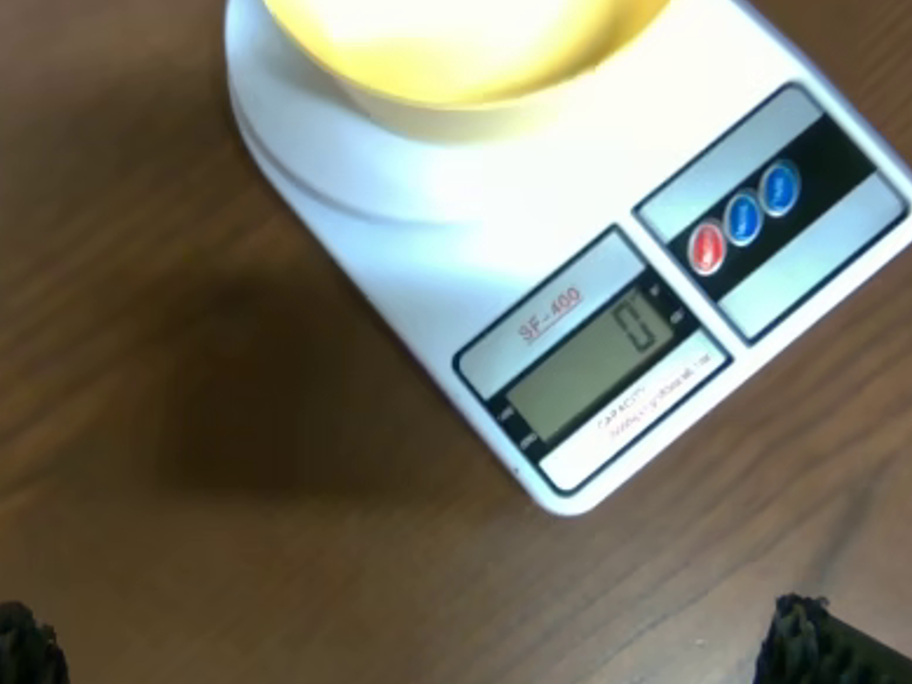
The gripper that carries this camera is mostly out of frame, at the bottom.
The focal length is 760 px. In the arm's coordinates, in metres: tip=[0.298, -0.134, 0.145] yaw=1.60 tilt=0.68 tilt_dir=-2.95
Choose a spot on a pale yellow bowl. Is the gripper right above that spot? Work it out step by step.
Pale yellow bowl: at (458, 43)
Where the gripper would land: (471, 589)
Offset right in the picture: about 0.000 m
Offset up in the picture: about 0.163 m
Picture right, in the arm's axes = (cos(yaw), sin(yaw)) = (cos(1.60), sin(1.60)) = (-0.029, 1.000)
Picture up, in the arm's axes = (-sin(yaw), cos(yaw)) = (-1.000, -0.029)
Move = offset right * picture right + offset up * picture up = 0.000 * (-0.029, 1.000) + 0.163 * (-1.000, -0.029) = (-0.163, -0.005) m
New position = tip + move = (0.298, -0.134) + (-0.163, -0.005) = (0.135, -0.139) m
Length of the move = sqrt((-0.163)^2 + (-0.005)^2) = 0.163 m
Lined up (within 0.02 m)? 0.163 >= 0.02, so no
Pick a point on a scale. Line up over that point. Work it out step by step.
Scale: at (599, 258)
Where the gripper would land: (471, 589)
Offset right in the picture: about 0.041 m
Offset up in the picture: about 0.100 m
Picture right, in the arm's axes = (cos(yaw), sin(yaw)) = (cos(1.60), sin(1.60)) = (-0.029, 1.000)
Picture up, in the arm's axes = (-sin(yaw), cos(yaw)) = (-1.000, -0.029)
Move = offset right * picture right + offset up * picture up = 0.041 * (-0.029, 1.000) + 0.100 * (-1.000, -0.029) = (-0.101, 0.038) m
New position = tip + move = (0.298, -0.134) + (-0.101, 0.038) = (0.197, -0.096) m
Length of the move = sqrt((-0.101)^2 + 0.038^2) = 0.108 m
Lined up to begin with (within 0.02 m)? 0.108 >= 0.02, so no
